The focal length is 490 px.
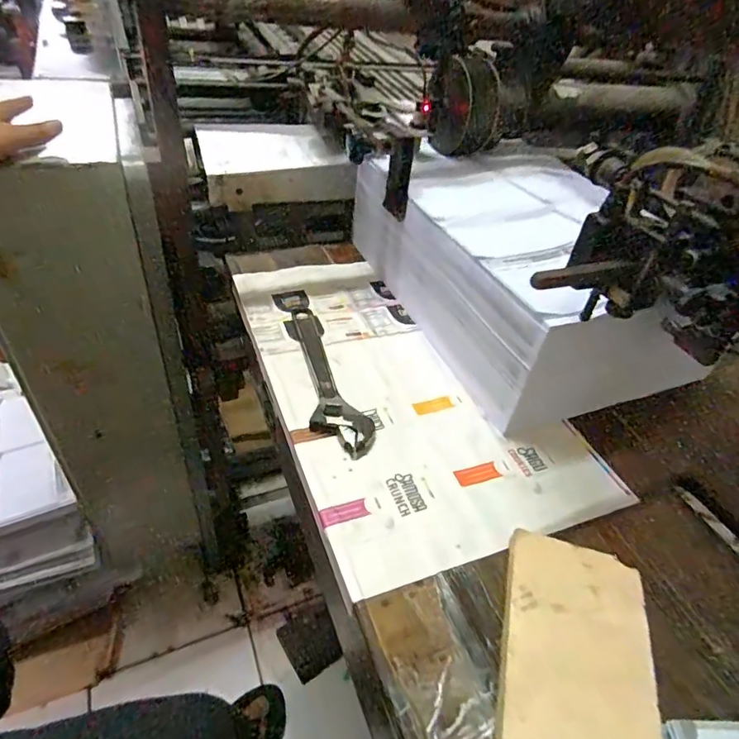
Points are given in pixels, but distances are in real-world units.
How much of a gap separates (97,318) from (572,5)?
0.726 m

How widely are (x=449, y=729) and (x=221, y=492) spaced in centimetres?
94.4

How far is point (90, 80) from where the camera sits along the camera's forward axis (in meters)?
0.720

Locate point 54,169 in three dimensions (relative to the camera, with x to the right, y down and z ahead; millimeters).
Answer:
(-319, -203, 494)

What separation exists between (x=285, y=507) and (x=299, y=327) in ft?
2.296

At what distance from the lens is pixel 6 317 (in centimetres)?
58.2

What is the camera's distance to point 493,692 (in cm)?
32.9

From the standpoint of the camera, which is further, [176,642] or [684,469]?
[176,642]

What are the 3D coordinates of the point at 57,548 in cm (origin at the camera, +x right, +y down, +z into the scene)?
(-52.0, 29.8, 81.0)

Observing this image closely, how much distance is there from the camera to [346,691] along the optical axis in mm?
915

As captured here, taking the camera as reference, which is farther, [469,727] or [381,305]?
[381,305]

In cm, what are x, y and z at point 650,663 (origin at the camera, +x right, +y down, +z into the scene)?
(19.2, 20.1, 33.2)

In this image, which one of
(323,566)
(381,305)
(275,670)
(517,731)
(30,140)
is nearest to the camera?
(517,731)

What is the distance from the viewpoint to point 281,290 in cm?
67.1

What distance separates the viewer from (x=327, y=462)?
1.517 feet

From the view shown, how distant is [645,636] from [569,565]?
64mm

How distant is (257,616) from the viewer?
99.9 centimetres

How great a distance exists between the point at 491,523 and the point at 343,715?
702 mm

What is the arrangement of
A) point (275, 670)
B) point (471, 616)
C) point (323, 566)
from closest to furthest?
1. point (471, 616)
2. point (275, 670)
3. point (323, 566)

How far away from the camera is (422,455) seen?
0.474m

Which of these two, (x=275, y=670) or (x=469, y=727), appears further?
(x=275, y=670)

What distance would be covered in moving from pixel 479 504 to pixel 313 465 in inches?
6.15

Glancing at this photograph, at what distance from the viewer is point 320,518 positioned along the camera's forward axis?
0.418 meters
